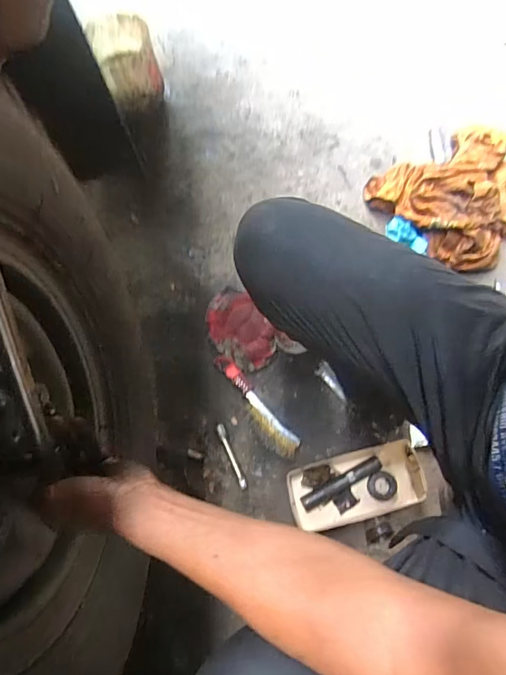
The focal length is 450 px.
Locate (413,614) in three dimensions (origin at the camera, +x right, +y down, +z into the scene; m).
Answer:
(0.104, 0.179, 0.265)

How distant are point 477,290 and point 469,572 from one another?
27.7 cm

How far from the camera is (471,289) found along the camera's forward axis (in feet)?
1.50

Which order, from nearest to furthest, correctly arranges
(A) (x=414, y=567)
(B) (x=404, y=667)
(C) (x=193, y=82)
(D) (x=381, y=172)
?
(B) (x=404, y=667) → (A) (x=414, y=567) → (D) (x=381, y=172) → (C) (x=193, y=82)

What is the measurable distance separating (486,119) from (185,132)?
0.79m

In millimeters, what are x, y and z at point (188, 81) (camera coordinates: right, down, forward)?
(-155, -629, 1188)

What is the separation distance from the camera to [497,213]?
2.980 ft

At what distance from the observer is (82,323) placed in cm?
60.2

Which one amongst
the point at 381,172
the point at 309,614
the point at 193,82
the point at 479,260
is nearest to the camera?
the point at 309,614

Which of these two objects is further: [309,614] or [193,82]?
[193,82]

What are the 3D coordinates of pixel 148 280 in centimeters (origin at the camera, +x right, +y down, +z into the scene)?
(-21.3, -11.4, 95.4)

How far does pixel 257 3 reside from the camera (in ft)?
3.16

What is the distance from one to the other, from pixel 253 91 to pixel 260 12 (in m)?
0.17

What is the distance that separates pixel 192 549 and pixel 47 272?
0.36m

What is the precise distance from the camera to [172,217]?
1032 millimetres

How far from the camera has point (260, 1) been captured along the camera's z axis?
0.96m

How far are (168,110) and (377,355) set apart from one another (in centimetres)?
92.5

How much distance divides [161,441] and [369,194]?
672 millimetres

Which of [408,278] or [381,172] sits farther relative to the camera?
[381,172]

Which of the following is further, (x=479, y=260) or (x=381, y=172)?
(x=381, y=172)

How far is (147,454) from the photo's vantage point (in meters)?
0.81

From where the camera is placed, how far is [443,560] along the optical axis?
0.39 meters

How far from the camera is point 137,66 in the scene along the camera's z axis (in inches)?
39.95
